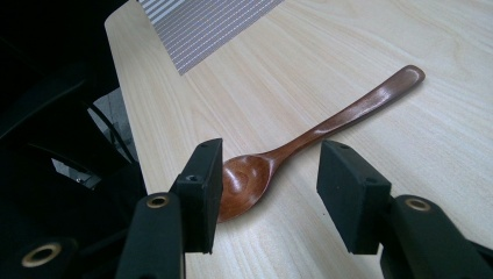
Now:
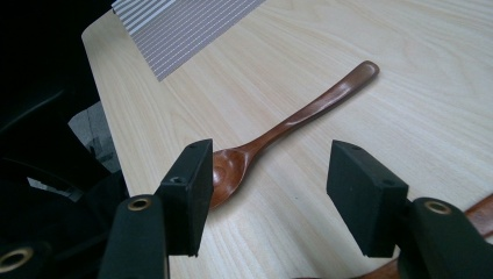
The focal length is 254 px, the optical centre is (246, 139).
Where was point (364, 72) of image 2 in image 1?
[407, 78]
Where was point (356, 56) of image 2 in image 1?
[397, 58]
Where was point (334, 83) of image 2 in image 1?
[371, 88]
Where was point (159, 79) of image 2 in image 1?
[181, 73]
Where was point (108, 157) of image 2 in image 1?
[127, 142]
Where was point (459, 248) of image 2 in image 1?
on the gripper
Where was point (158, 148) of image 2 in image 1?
[178, 146]
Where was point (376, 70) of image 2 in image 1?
[420, 76]
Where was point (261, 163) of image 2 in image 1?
[286, 171]
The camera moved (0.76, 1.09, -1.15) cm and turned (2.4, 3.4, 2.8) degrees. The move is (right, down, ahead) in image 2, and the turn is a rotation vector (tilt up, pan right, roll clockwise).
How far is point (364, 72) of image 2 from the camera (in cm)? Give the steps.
Same point in image 1: (407, 78)
Lens distortion: small
With the camera's turn undone = (407, 78) rotated by (-2.4, -3.4, -2.8) degrees = (382, 84)
Disparity in x = 382 − 364 = 18 px
Pixels from centre = 382 − 246 = 136 px
Depth = (focal length × move right − pixels from centre × move ahead) / disparity = (254 × 0.76 − 136 × (-1.15)) / 18 = (193.04 − (-156.4)) / 18 = 349.44 / 18 = 19.4 cm
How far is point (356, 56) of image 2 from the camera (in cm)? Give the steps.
Same point in image 1: (397, 58)
Lens distortion: small
With the camera's turn undone = (397, 58) rotated by (-2.4, -3.4, -2.8) degrees = (372, 65)
Disparity in x = 372 − 356 = 16 px
Pixels from centre = 372 − 246 = 126 px
Depth = (focal length × move right − pixels from centre × move ahead) / disparity = (254 × 0.76 − 126 × (-1.15)) / 16 = (193.04 − (-144.9)) / 16 = 337.94 / 16 = 21.1 cm
